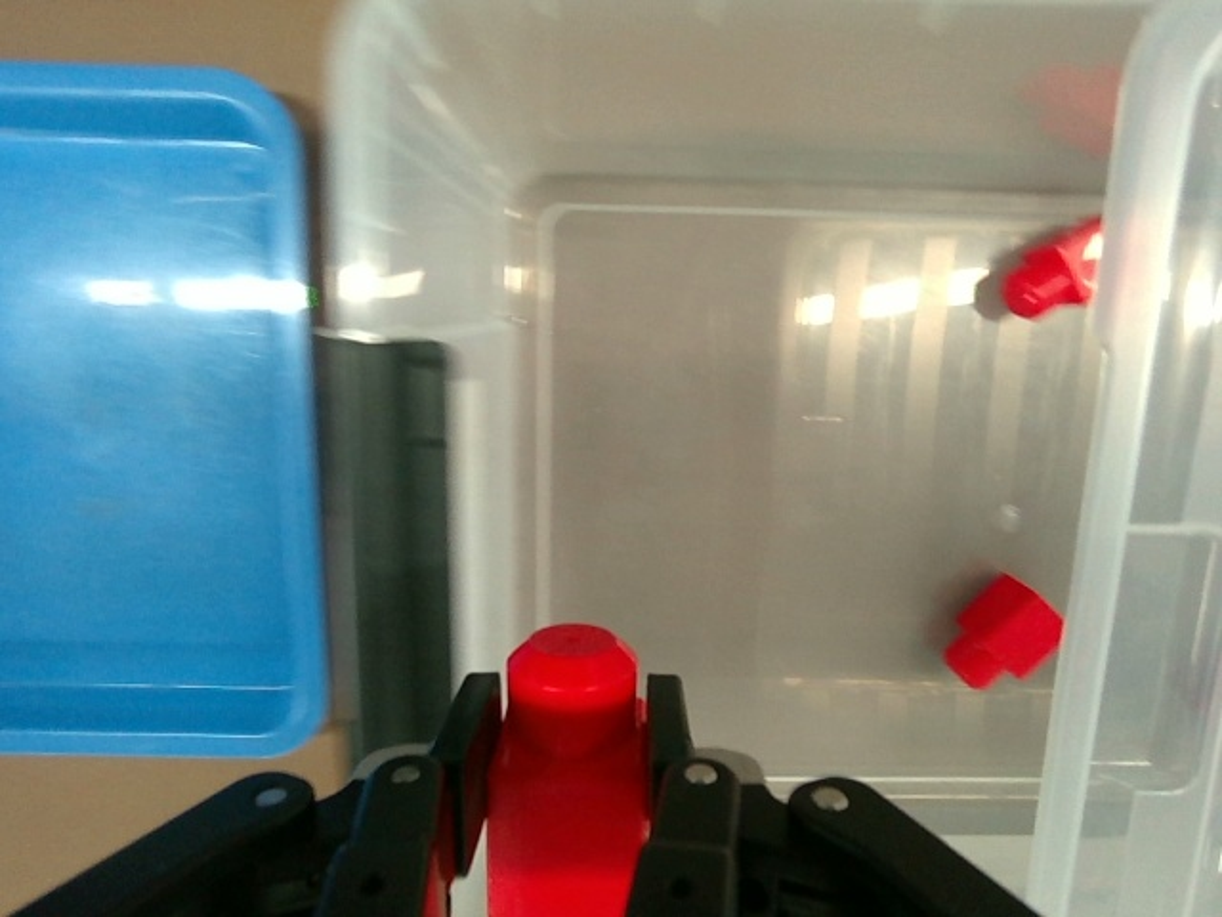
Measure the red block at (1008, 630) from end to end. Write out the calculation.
True size ≈ 5.7 cm
Endpoints: (961, 677), (1041, 598)
Size in the image = sqrt((1041 - 961)^2 + (677 - 598)^2) = 112 px
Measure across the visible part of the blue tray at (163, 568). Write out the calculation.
True size ≈ 32.9 cm
Endpoints: (163, 69), (163, 753)
Size in the image = 753 - 69 = 684 px
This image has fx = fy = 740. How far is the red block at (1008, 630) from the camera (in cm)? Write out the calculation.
Depth = focal length * true size / size in the image = 740 * 5.7 / 112 = 37.7 cm
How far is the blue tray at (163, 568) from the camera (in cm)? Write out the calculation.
Depth = focal length * true size / size in the image = 740 * 32.9 / 684 = 35.6 cm
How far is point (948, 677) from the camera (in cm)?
40.7
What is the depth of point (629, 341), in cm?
37.0
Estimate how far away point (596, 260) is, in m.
0.36
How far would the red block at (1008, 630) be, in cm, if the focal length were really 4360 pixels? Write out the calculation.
Depth = focal length * true size / size in the image = 4360 * 5.7 / 112 = 221.9 cm
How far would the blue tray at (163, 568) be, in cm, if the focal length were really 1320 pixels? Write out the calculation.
Depth = focal length * true size / size in the image = 1320 * 32.9 / 684 = 63.5 cm
